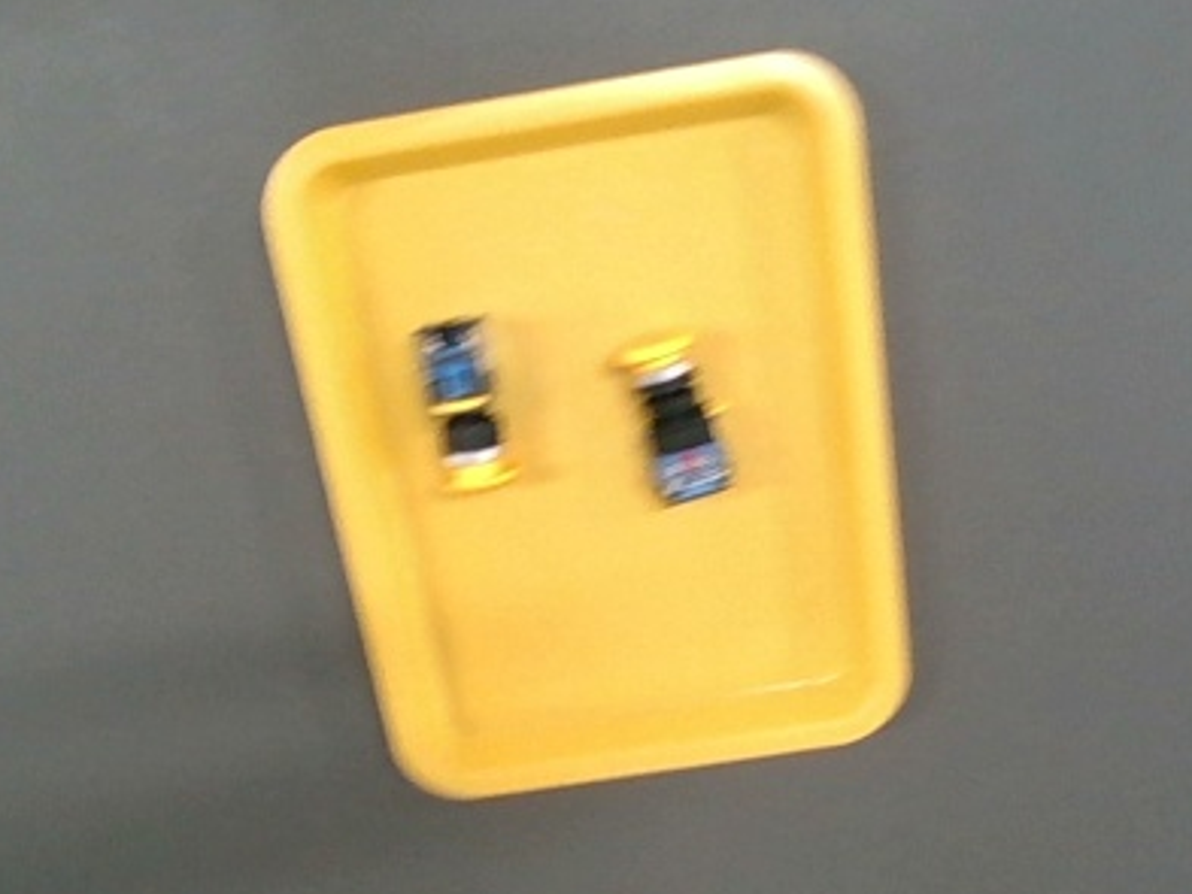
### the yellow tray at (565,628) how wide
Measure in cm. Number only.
27.0

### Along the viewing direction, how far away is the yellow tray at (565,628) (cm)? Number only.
61.7

